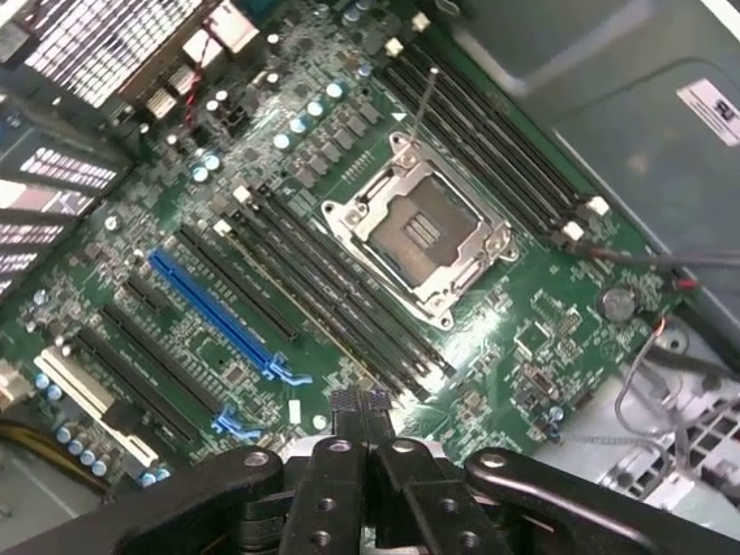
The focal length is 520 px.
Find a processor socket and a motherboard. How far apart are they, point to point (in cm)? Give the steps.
Processor socket: pixel (416, 226), depth ~ 29.6 cm
Motherboard: pixel (304, 242), depth ~ 29.6 cm
Gap in the image plane ~ 6.5 cm
Depth gap = 29.6 - 29.6 = 0.0 cm
Total distance = sqrt(gap in the image plane**2 + depth gap**2) = sqrt(6.5**2 + 0.0**2) = 6.5 cm
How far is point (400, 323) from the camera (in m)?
0.294
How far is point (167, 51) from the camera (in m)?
0.260
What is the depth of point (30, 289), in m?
0.291
